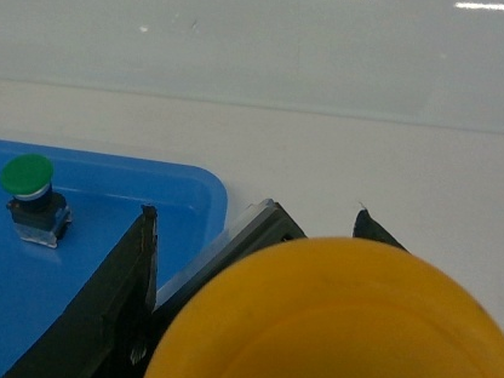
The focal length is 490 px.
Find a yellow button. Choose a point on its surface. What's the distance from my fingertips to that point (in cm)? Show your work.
Where the fingertips would meet: pixel (251, 235), depth ≈ 10.1 cm
Yellow button: pixel (334, 336), depth ≈ 6.3 cm
Ahead = object depth - fingertip depth = 6.3 - 10.1 = -3.8 cm
Right of the fingertips ≈ 0.7 cm
Down from the fingertips ≈ 0.4 cm
Straight-line distance = sqrt(ahead^2 + right^2 + down^2) = sqrt((-3.8)^2 + 0.7^2 + 0.4^2) = 3.9 cm
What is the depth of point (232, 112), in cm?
53.5
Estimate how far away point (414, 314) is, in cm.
6.8
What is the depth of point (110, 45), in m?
0.558
